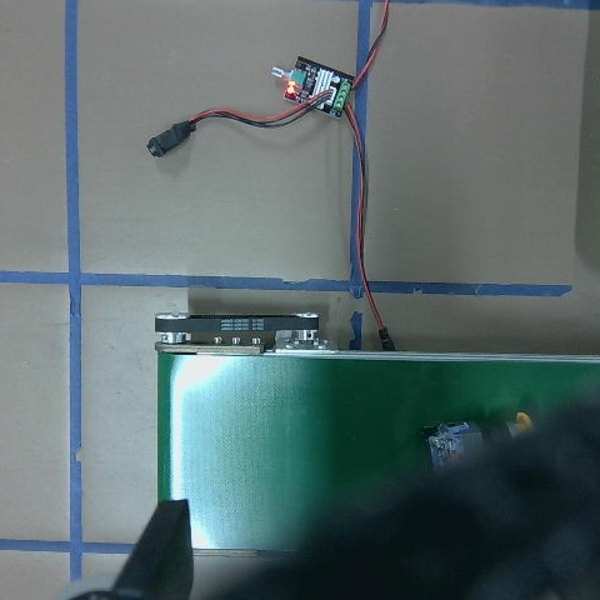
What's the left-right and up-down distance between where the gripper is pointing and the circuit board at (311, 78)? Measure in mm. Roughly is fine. Go 19 mm to the left and 204 mm up.
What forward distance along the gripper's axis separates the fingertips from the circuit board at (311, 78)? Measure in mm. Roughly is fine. It's 339 mm.
